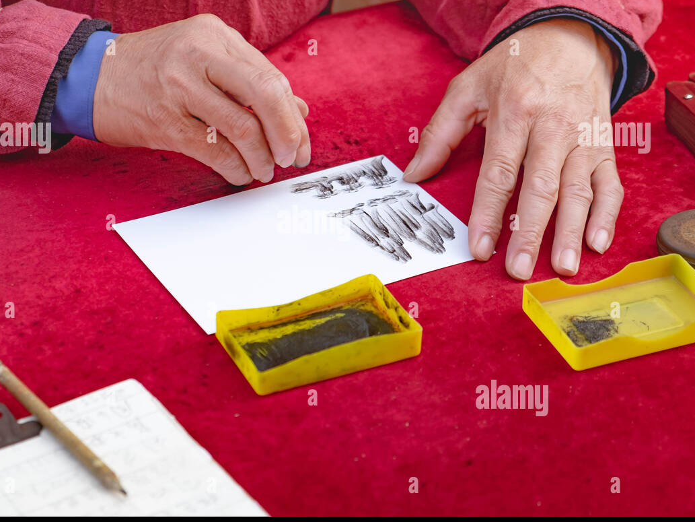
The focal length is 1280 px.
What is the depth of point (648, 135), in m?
0.884
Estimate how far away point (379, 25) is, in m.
1.045
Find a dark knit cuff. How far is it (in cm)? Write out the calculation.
Location: (629, 45)
Edge pixels: (523, 17), (654, 75)
Size in the image = √((654 − 523)² + (75 − 17)²) = 143 px
Physical size ≈ 10.0 cm
Distance from the camera = focal length × physical size / size in the image = 1280 × 10.0 / 143 = 89.5 cm
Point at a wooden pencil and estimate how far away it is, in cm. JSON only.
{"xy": [54, 426], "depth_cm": 61.6}
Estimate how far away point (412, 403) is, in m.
0.652
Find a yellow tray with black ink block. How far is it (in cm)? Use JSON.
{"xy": [628, 312], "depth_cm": 70.2}
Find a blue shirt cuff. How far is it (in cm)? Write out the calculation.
Location: (614, 40)
Edge pixels: (562, 13), (623, 87)
Size in the image = √((623 − 562)² + (87 − 13)²) = 96 px
Physical size ≈ 6.7 cm
Distance from the camera = focal length × physical size / size in the image = 1280 × 6.7 / 96 = 89.3 cm
